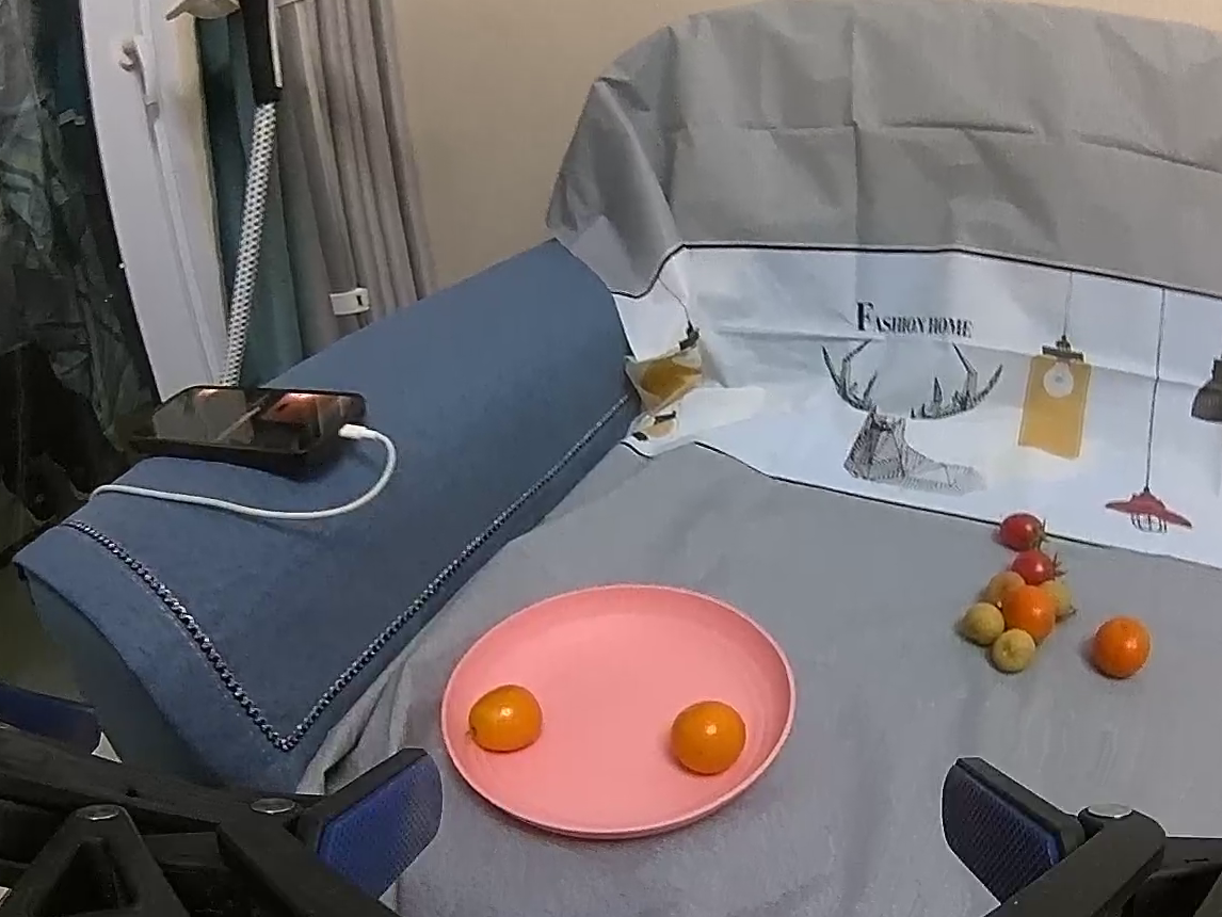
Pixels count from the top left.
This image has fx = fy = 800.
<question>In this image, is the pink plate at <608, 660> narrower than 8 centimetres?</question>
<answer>No</answer>
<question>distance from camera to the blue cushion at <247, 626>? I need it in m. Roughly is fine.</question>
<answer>Roughly 0.37 metres from the viewpoint.</answer>
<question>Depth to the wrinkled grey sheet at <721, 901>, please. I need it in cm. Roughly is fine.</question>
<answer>Maybe 36 centimetres.</answer>
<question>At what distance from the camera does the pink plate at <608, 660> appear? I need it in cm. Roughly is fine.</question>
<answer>Around 49 centimetres.</answer>
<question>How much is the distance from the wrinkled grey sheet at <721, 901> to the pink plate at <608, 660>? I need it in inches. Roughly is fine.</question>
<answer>They're about 7 inches apart.</answer>
